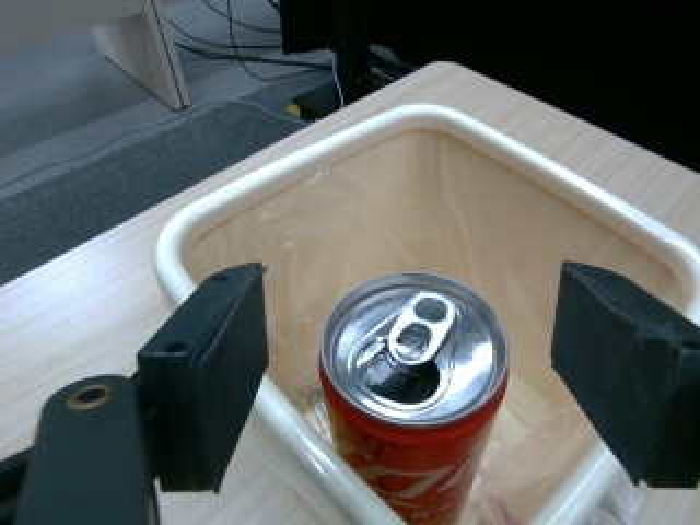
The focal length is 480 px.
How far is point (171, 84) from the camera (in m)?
1.529
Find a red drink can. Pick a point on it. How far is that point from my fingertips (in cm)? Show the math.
Where the fingertips would meet: at (416, 294), depth ≈ 11.4 cm
Red drink can: at (412, 366), depth ≈ 13.3 cm
Forward = object depth − fingertip depth = 13.3 − 11.4 = 1.9 cm
Right of the fingertips ≈ 0.0 cm
Down from the fingertips ≈ 2.2 cm
Total distance = √(forward² + right² + down²) = √(1.9² + 0.0² + 2.2²) = 2.9 cm
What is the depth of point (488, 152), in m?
0.221
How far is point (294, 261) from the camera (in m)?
0.232
